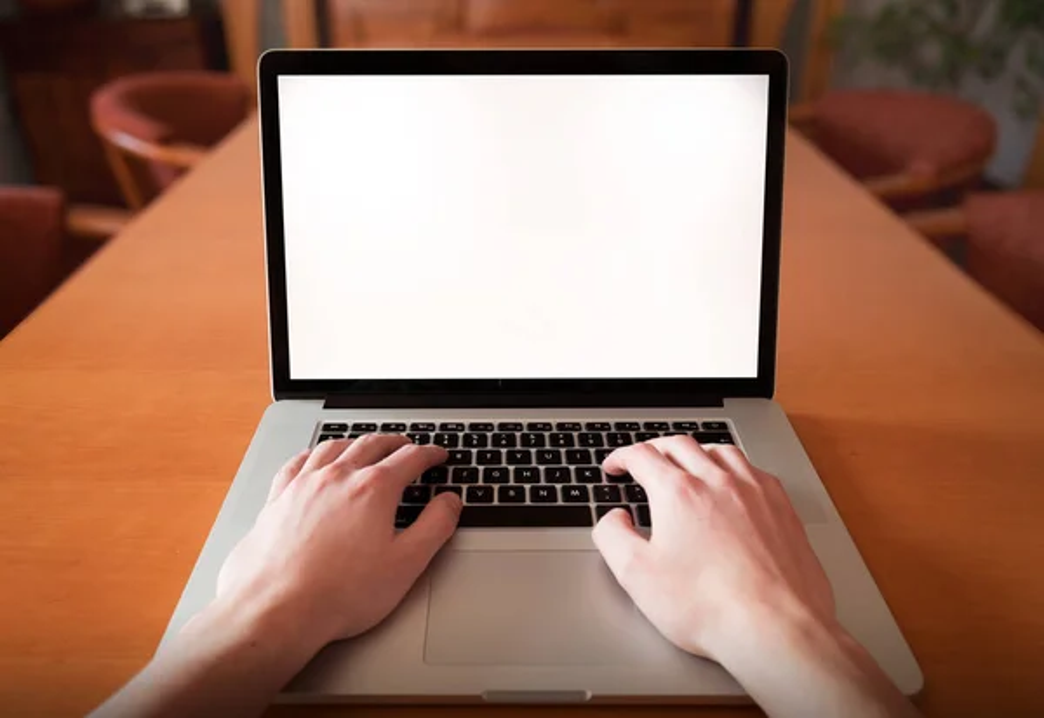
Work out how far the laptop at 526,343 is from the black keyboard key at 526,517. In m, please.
Somewhere around 0.156m.
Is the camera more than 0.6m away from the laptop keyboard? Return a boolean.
True
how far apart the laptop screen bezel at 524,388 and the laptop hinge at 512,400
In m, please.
It's about 0.012m.
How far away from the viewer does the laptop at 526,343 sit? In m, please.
1.017m from the camera.
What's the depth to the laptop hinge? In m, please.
Approximately 1.019m.
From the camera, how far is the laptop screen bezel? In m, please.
Roughly 1.016m.
